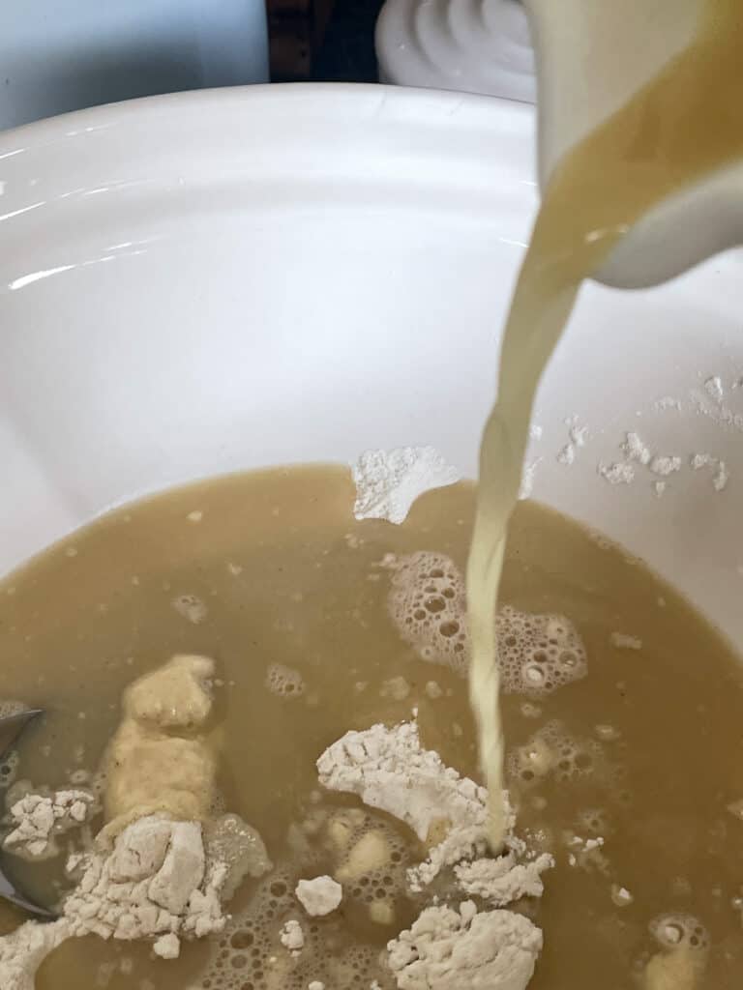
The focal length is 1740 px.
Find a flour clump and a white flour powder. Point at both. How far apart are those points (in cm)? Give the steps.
Flour clump: pixel (398, 480), depth ≈ 48.7 cm
White flour powder: pixel (402, 779), depth ≈ 42.5 cm
Gap across the image ≈ 7.4 cm
Depth gap = 48.7 − 42.5 = 6.2 cm
Straight-line distance = √(gap across the image² + depth gap²) = √(7.4² + 6.2²) = 9.7 cm
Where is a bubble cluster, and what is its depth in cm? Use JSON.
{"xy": [449, 635], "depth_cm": 46.0}
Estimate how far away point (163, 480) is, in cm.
48.5
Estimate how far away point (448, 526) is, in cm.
48.2
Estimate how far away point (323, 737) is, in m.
0.442
